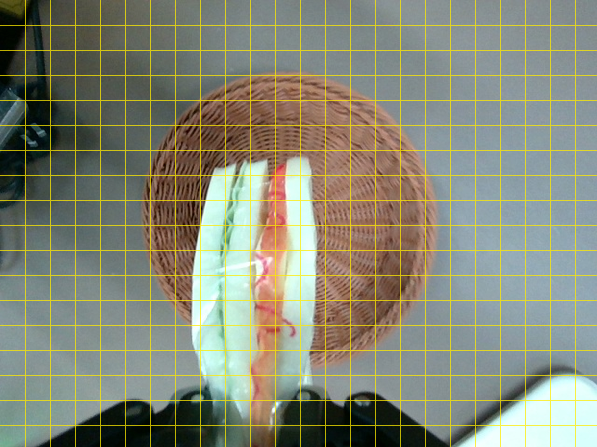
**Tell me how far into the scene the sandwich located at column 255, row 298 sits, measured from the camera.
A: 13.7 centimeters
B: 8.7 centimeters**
A

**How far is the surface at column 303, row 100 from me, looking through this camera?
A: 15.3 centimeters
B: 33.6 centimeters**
B

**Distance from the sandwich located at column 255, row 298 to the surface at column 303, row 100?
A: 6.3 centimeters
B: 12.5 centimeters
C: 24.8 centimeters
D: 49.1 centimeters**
C

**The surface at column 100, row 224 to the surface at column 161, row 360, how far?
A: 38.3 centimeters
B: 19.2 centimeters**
B

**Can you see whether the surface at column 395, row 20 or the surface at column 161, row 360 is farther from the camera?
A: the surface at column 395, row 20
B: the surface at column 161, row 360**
B

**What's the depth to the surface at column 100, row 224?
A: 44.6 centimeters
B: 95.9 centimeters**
A

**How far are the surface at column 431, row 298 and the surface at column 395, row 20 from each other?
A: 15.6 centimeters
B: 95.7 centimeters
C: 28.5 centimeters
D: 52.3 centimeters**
C

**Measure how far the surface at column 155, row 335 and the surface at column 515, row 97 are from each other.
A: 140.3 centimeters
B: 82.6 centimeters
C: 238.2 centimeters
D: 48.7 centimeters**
D

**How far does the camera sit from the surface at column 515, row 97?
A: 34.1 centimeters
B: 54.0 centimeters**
A

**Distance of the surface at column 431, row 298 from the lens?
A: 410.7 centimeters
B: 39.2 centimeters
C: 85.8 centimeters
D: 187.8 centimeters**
B

